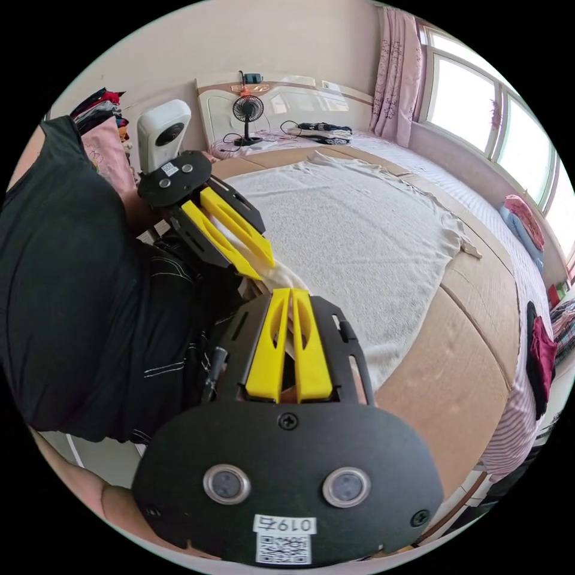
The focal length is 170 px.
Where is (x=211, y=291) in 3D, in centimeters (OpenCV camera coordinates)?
(-15.1, -0.2, 31.1)

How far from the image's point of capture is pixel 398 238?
296 mm

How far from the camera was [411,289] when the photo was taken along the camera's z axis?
22.9cm

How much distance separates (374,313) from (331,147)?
1086 millimetres

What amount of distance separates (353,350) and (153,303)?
28.1 cm

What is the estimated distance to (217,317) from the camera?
0.27m

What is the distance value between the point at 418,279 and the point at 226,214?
302 millimetres

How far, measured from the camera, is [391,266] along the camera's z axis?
0.840ft

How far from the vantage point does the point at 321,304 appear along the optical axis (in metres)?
0.10

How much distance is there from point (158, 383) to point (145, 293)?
0.14m

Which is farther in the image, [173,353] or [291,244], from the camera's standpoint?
[291,244]

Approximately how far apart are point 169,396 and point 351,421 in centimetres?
25.2

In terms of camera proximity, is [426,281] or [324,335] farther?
[426,281]

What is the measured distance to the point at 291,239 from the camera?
29.1cm

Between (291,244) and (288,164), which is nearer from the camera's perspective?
(291,244)

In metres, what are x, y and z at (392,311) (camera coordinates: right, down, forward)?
(0.146, 0.027, 0.212)

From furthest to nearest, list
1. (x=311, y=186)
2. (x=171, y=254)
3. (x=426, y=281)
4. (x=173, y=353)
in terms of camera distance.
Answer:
1. (x=311, y=186)
2. (x=171, y=254)
3. (x=426, y=281)
4. (x=173, y=353)

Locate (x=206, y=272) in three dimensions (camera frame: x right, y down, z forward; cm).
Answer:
(-17.6, -4.2, 33.6)

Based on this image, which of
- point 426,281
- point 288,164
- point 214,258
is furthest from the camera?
point 288,164

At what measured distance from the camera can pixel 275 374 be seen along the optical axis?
0.07 m

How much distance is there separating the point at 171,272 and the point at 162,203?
0.618ft

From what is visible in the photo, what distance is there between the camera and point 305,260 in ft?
0.87

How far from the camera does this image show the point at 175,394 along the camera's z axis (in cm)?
18.1
